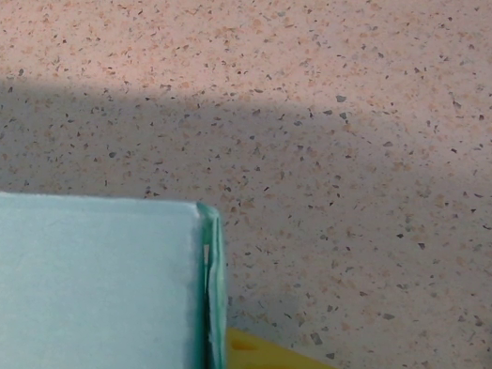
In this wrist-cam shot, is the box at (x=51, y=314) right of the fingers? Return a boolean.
False

